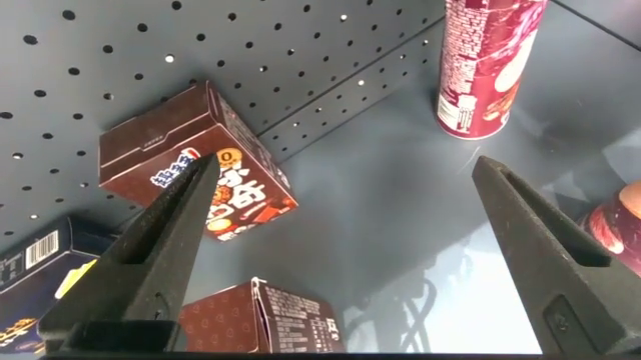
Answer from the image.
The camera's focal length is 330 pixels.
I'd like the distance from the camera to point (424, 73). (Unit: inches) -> 13.7 in.
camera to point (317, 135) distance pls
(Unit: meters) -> 0.360 m.
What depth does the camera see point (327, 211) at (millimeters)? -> 308 mm.
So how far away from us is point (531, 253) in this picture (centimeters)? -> 9.1 cm.
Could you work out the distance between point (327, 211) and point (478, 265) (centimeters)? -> 13.4 cm.
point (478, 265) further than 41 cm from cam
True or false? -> False.
